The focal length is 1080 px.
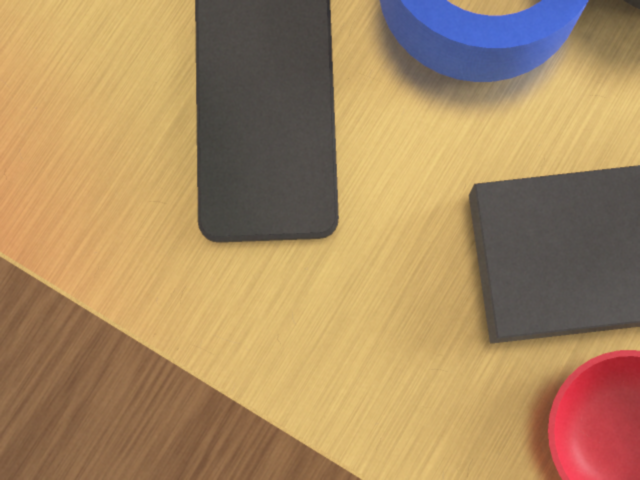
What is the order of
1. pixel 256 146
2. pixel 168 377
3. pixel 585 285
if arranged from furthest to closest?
pixel 168 377
pixel 256 146
pixel 585 285

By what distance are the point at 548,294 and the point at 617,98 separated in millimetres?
120

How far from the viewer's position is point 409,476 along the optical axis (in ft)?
1.74

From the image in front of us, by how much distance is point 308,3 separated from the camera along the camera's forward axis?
571 millimetres

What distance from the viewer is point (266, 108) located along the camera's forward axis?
55.9 centimetres

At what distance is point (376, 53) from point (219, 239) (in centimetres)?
13.1

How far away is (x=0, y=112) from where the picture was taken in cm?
57.0

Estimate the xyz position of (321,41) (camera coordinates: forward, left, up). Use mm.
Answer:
(566, -1, 104)

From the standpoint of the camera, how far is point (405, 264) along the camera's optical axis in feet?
1.81

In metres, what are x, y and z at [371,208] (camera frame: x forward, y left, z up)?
(0.557, -0.027, 0.016)

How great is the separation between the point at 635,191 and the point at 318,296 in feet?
0.54

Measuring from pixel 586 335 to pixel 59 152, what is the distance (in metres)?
0.29

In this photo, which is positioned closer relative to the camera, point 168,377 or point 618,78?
point 618,78

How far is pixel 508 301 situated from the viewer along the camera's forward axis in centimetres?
52.1

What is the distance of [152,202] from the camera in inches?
21.99

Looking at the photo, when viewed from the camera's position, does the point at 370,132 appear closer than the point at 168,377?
Yes

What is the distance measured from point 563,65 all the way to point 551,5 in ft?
0.17

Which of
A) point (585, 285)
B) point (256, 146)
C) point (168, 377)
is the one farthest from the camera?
point (168, 377)

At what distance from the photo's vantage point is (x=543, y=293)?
521 millimetres

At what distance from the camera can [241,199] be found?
21.65 inches

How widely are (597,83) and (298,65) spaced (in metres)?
0.16

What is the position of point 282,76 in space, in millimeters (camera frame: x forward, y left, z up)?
(563, 20, 85)
